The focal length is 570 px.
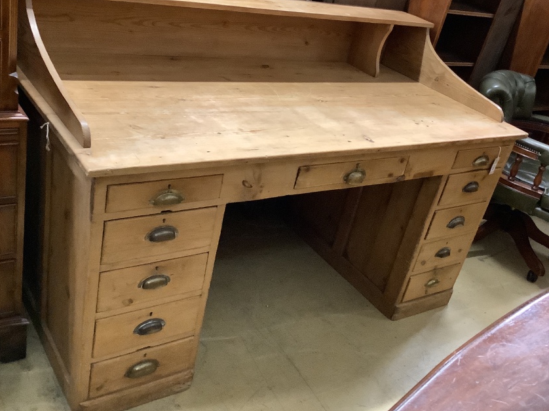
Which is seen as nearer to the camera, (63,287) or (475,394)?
(475,394)

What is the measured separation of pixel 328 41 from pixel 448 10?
0.54 metres

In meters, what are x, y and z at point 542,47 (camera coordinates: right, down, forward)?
(1.44, -0.85, 3.03)

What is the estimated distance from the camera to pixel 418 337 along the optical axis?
2.38 m

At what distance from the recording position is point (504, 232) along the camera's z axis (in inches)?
133

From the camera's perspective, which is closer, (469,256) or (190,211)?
(190,211)

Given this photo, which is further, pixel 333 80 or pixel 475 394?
pixel 333 80

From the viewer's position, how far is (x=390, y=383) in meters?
2.10

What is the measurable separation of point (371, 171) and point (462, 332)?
1.04 meters

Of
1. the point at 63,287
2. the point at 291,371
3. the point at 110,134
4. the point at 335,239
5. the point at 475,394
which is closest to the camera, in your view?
the point at 475,394

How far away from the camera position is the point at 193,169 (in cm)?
145

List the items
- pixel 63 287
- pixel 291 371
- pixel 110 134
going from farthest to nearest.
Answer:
pixel 291 371 > pixel 63 287 > pixel 110 134

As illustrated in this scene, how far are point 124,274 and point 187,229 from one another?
0.67 feet

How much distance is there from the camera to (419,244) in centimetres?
229

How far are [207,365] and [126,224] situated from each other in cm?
77

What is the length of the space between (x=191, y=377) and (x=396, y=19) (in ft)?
5.14

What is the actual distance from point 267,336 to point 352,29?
1.33 meters

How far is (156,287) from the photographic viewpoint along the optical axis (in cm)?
162

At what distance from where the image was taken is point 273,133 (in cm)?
164

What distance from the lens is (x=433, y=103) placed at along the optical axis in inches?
88.6

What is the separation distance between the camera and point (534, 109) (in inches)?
129

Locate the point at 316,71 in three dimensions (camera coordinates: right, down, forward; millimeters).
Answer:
(170, -539, 2288)

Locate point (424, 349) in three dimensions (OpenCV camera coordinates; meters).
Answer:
(0.61, 0.58, 2.32)
